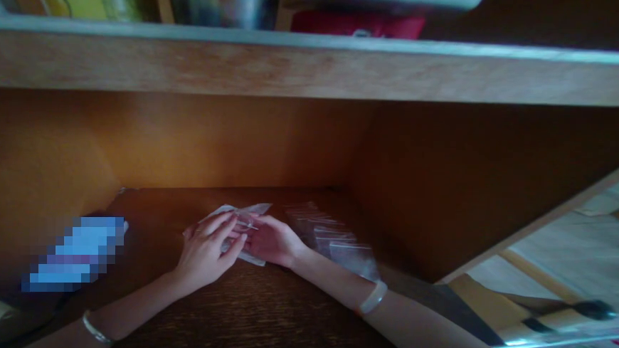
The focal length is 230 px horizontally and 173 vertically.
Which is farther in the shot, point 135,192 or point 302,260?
point 135,192

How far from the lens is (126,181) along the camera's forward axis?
46.1 cm

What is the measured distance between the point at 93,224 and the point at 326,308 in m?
0.40

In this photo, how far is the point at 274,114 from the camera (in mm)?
517

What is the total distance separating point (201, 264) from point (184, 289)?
4.4 centimetres

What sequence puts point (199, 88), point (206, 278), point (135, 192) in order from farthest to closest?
1. point (135, 192)
2. point (206, 278)
3. point (199, 88)

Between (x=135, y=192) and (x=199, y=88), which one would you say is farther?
(x=135, y=192)

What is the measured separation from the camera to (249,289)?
282 mm

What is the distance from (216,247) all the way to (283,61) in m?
0.27

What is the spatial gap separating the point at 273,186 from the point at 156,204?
29.2 centimetres

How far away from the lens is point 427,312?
260 millimetres

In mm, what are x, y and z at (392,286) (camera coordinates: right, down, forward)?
(125, 229, 351)

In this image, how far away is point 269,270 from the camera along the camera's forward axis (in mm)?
321

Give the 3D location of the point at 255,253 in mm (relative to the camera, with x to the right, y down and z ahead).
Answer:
(-83, 169, 335)

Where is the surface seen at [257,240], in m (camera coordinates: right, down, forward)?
(-0.084, 0.146, 0.350)

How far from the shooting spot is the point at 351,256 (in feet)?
1.22

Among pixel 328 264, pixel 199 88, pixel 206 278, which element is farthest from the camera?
pixel 328 264

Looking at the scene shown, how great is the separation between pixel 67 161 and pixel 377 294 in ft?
1.68

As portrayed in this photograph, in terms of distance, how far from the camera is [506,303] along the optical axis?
461 mm

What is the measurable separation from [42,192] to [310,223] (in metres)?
0.42

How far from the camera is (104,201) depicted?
38.8cm

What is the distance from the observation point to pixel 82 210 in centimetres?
31.2
